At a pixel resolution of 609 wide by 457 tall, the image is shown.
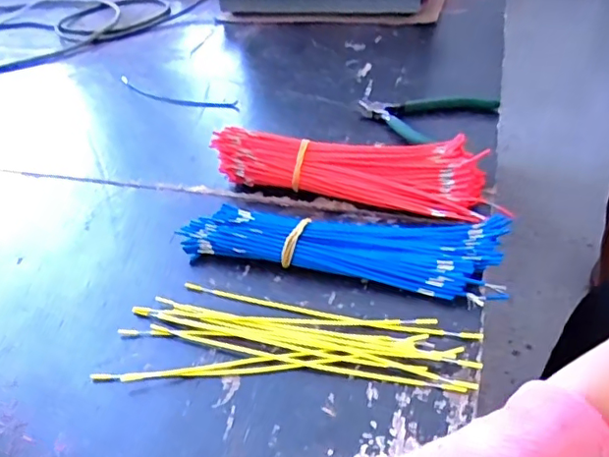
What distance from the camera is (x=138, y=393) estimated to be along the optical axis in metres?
0.393

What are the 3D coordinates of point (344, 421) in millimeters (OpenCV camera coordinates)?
(25, 123, 364)

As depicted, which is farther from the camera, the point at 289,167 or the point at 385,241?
the point at 289,167

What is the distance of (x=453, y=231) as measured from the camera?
1.550 ft

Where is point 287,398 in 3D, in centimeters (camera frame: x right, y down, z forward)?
(-1.2, 11.4, 38.1)

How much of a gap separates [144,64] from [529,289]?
85.3cm

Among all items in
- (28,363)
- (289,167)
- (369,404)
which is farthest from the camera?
(289,167)

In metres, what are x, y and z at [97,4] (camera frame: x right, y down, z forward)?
(-0.372, -0.403, 1.031)

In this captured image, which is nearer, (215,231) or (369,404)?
(369,404)

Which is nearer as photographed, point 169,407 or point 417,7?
point 169,407

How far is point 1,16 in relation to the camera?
1018 millimetres

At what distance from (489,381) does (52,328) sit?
0.795 meters

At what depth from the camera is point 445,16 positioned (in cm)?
84.1

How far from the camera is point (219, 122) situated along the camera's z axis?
0.705 meters

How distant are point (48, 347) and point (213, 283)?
134 mm

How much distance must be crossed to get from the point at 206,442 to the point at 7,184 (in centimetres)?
39.0

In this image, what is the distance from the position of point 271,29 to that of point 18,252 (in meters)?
0.534

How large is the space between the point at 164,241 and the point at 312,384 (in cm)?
20.3

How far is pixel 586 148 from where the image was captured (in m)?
1.665

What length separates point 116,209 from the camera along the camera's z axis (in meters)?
0.556

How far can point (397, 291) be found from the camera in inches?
17.40

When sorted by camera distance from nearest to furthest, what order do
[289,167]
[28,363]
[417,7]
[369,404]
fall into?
1. [369,404]
2. [28,363]
3. [289,167]
4. [417,7]

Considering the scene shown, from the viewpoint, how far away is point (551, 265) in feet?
3.965
